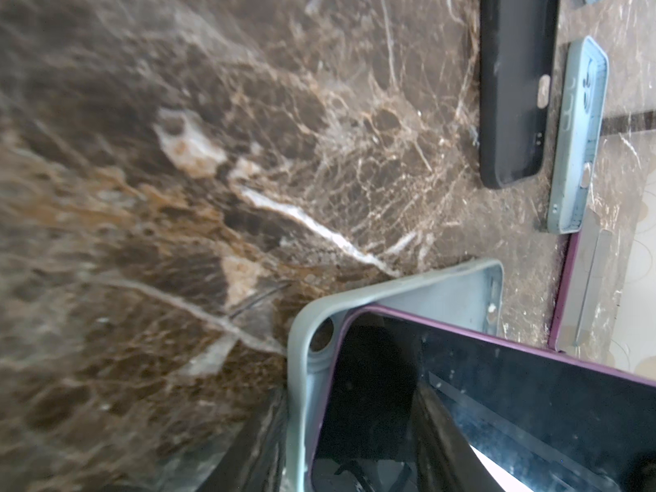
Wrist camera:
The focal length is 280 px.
For the phone at (569,422), what's the left/right correction for the gripper? Use centimeters. Write numbers in words.
eight centimetres to the right
